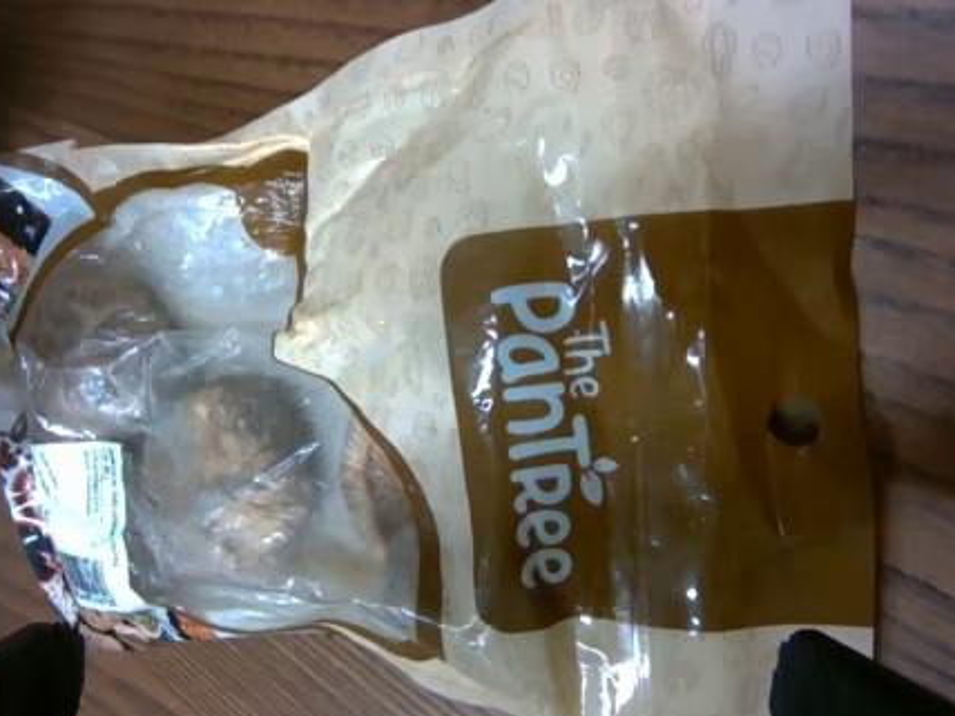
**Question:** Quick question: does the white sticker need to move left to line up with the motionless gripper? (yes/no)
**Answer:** no

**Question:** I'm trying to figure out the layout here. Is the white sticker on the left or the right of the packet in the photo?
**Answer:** left

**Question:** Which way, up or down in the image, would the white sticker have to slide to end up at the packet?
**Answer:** up

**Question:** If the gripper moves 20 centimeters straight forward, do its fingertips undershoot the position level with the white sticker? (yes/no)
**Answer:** no

